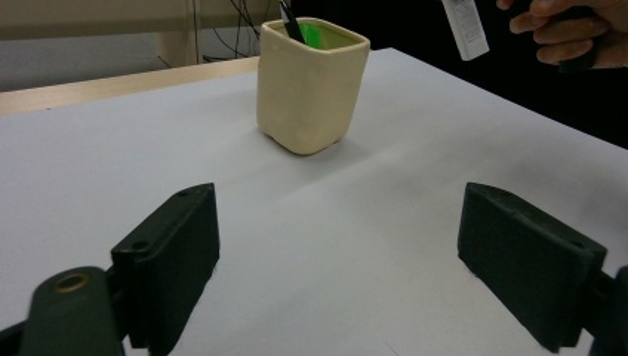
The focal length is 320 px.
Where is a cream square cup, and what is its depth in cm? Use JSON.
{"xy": [311, 85], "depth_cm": 27.4}
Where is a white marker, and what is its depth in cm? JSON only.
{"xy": [465, 27], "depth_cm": 27.3}
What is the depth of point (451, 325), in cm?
21.2
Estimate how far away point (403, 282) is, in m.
0.23
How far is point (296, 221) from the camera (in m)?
0.26
